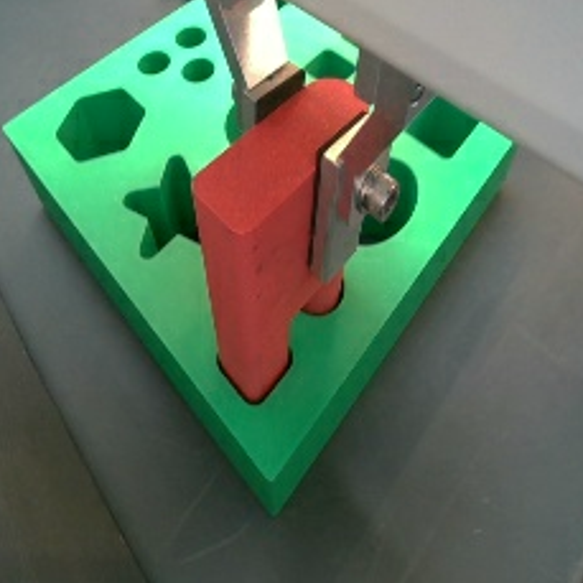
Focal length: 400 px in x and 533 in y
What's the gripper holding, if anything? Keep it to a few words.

a red two-legged block

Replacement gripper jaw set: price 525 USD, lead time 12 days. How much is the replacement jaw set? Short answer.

525 USD

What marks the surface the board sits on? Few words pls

faint light scratches

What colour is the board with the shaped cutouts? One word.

Green

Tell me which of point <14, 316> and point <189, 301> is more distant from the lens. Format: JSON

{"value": "point <14, 316>"}

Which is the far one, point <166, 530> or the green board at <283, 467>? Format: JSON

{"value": "point <166, 530>"}

